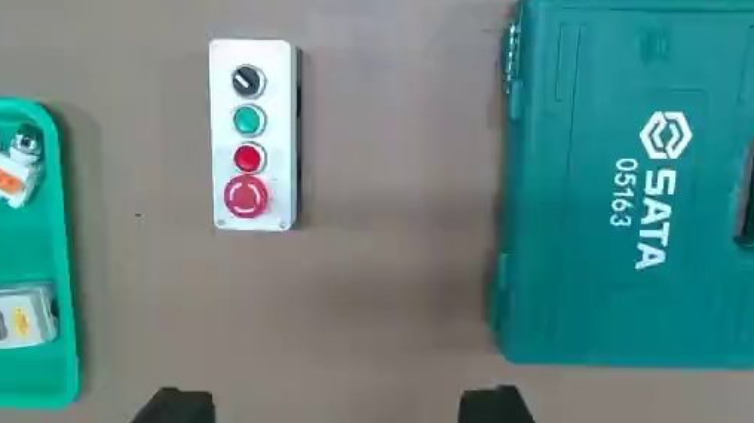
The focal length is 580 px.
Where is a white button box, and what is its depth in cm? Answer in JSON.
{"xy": [253, 138], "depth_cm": 50.8}
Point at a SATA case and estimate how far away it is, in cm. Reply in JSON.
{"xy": [655, 175], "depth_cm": 50.2}
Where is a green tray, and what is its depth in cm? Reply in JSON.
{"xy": [60, 284], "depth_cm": 59.3}
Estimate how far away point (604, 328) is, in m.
0.533
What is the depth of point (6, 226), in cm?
60.7
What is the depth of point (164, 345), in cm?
63.5
